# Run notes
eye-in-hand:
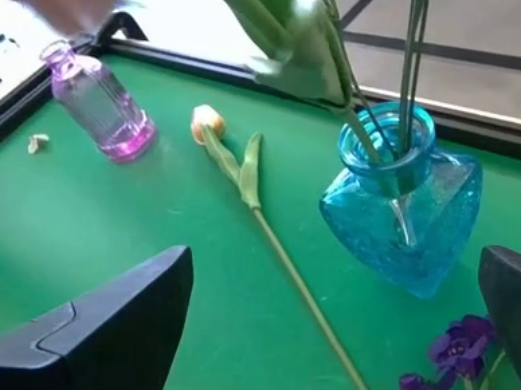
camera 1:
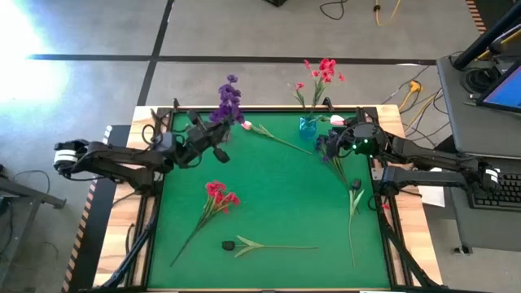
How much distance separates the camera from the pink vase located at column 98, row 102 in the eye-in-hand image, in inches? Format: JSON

{"value_in": 17.6}

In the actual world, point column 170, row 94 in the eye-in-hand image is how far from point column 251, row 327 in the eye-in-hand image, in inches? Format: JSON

{"value_in": 13.3}

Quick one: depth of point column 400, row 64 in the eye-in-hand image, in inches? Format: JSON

{"value_in": 67.7}

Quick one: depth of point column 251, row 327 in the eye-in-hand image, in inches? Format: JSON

{"value_in": 12.3}

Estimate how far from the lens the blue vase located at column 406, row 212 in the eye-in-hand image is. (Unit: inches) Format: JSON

{"value_in": 8.0}

